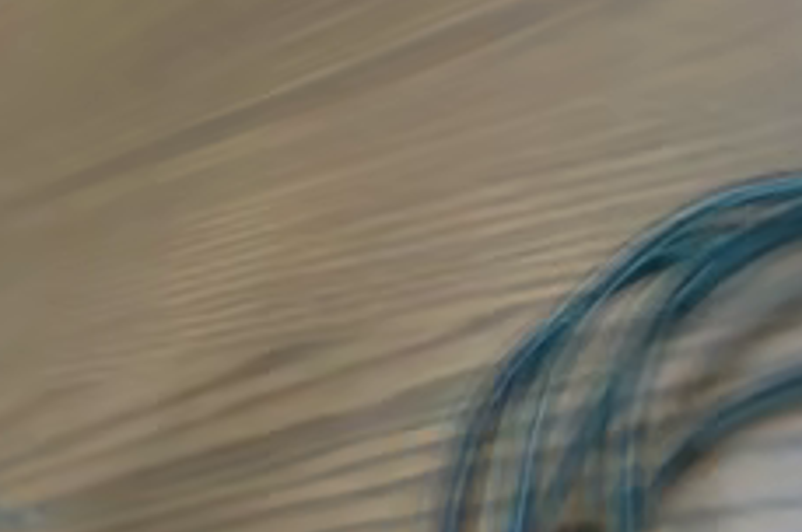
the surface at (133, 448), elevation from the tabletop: 0 cm
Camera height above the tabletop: 23 cm
